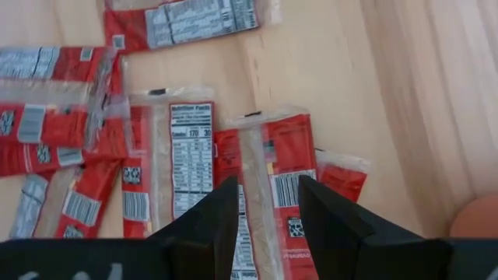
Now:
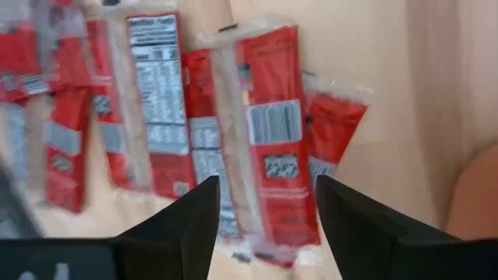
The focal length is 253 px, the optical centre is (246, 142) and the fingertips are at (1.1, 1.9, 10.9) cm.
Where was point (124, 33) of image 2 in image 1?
[165, 116]
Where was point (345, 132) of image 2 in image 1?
[352, 196]
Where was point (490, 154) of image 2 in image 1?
[471, 209]
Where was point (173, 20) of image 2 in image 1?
[209, 107]
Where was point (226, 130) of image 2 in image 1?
[252, 196]
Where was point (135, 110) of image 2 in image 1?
[165, 179]
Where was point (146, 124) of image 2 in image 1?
[174, 192]
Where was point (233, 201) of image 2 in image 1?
[256, 263]
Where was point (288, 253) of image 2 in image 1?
out of view
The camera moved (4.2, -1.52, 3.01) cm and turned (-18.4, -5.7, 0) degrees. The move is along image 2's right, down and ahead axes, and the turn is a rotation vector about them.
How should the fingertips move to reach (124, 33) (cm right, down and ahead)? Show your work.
In image 1: (165, 116)
Lens distortion: small
Corrected for the turn = (165, 116) rotated by (18.4, 5.7, 0) degrees = (186, 30)
Disparity in x = 186 - 124 = 62 px
Pixels from centre = 186 - 246 = -60 px
Depth = (focal length · move right - pixels from centre · move ahead) / disparity = (253 · 4.2 - (-60) · 3.01) / 62 = (1062.6 - (-180.6)) / 62 = 1243.2 / 62 = 20.1 cm
Right of the camera = (x - centre x) · depth / focal length = (124 - 246) · 20.1 / 253 = -9.7 cm
Down from the camera = (y - centre y) · depth / focal length = (33 - 142) · 20.1 / 253 = -8.7 cm
From the fingertips = (right, down, depth) - fingertips = (-9.7, -8.7, 20.1) - (1.1, 1.9, 10.9) = (-10.8, -10.6, 9.2) cm
If I closed now, would that point be between the fingertips? no
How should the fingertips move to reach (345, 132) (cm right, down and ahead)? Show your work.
In image 1: (352, 196)
Lens distortion: small
Corrected for the turn = (352, 196) rotated by (18.4, 5.7, 0) degrees = (381, 114)
Disparity in x = 381 - 345 = 36 px
Pixels from centre = 381 - 246 = 135 px
Depth = (focal length · move right - pixels from centre · move ahead) / disparity = (253 · 4.2 - 135 · 3.01) / 36 = (1062.6 - 406.35) / 36 = 656.25 / 36 = 18.2 cm
Right of the camera = (x - centre x) · depth / focal length = (345 - 246) · 18.2 / 253 = 7.1 cm
Down from the camera = (y - centre y) · depth / focal length = (132 - 142) · 18.2 / 253 = -0.7 cm
From the fingertips = (right, down, depth) - fingertips = (7.1, -0.7, 18.2) - (1.1, 1.9, 10.9) = (6.0, -2.6, 7.3) cm
If I closed now, would that point be between the fingertips? no
